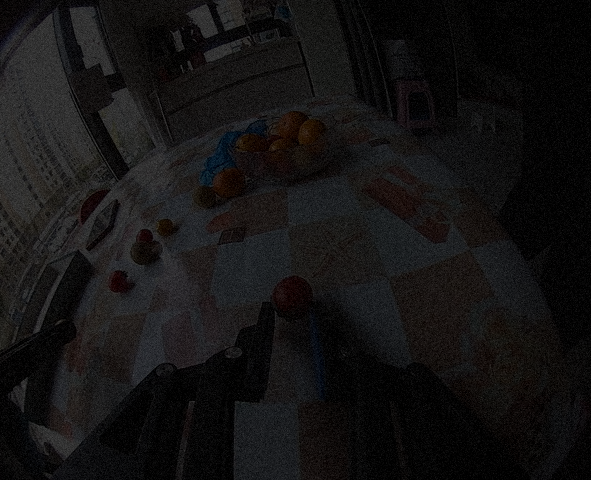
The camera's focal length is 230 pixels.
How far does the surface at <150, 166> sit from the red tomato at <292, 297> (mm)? approx. 641 mm
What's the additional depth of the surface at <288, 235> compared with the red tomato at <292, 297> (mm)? approx. 71 mm
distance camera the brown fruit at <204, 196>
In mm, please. approx. 234 mm
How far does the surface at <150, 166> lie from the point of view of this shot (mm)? approx. 529 mm
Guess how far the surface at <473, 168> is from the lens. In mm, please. approx. 1007 mm
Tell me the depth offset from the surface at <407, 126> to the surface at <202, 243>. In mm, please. approx. -1071 mm
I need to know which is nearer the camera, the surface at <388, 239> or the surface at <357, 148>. the surface at <388, 239>
